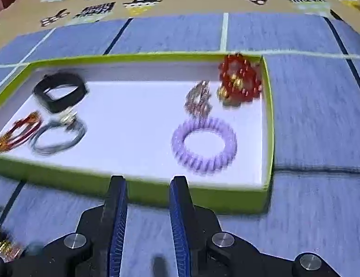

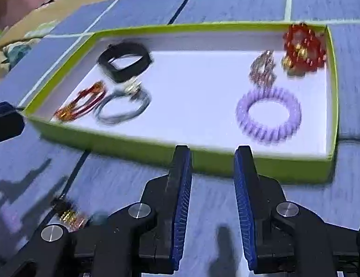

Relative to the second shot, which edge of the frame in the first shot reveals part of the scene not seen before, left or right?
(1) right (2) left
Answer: 1
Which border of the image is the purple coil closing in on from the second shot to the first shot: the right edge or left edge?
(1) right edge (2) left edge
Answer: 2
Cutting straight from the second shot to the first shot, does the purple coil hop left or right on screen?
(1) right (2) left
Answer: 2
